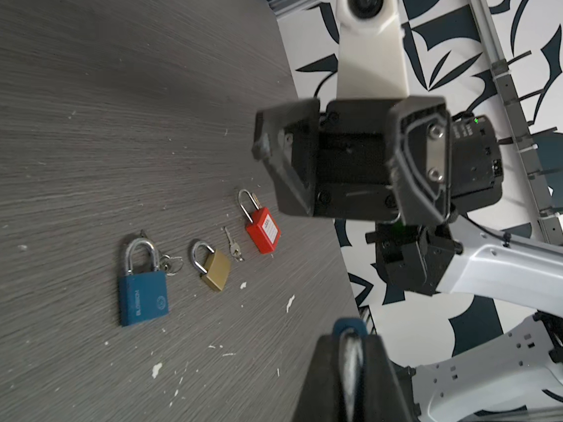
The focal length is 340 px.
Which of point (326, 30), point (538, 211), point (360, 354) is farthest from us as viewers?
point (326, 30)

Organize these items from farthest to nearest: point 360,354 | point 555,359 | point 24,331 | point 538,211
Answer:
point 538,211
point 555,359
point 24,331
point 360,354

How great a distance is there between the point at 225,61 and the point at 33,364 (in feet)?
1.360

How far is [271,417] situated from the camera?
42.6cm

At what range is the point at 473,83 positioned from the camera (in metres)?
0.655

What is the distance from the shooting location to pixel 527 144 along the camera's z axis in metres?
0.604

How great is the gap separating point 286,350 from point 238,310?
4.40 inches

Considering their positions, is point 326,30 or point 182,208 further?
point 326,30

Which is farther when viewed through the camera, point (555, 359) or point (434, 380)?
point (434, 380)

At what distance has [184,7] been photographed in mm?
460

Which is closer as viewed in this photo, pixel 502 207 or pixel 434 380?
pixel 434 380

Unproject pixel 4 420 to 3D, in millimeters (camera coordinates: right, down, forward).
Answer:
(-145, 103, 230)

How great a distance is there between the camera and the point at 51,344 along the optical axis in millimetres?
255

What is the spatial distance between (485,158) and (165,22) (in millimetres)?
392

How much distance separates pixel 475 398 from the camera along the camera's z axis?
0.392 m

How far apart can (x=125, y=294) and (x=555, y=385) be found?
43.0 cm

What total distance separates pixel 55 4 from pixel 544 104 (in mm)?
798

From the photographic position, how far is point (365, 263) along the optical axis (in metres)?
0.821

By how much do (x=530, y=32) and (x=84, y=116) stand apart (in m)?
0.793

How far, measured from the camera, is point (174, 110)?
0.399 meters

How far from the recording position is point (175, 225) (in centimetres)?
36.5

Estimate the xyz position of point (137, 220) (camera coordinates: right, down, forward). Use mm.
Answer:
(-122, 5, 327)

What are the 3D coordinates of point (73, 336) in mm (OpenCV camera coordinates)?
(-133, 75, 266)
